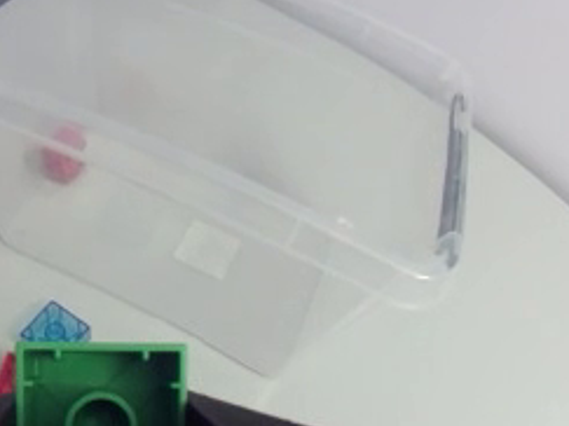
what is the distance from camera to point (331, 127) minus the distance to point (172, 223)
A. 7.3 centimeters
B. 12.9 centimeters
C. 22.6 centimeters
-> B
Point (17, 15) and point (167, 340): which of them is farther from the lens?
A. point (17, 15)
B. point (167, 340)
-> B
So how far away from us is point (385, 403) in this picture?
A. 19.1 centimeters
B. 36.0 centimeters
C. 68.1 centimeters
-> B
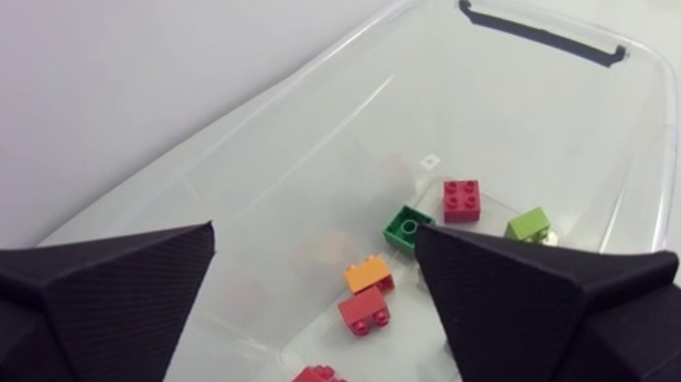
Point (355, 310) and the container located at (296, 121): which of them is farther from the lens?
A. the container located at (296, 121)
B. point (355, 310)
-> B
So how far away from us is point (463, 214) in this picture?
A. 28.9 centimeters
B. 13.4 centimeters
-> A
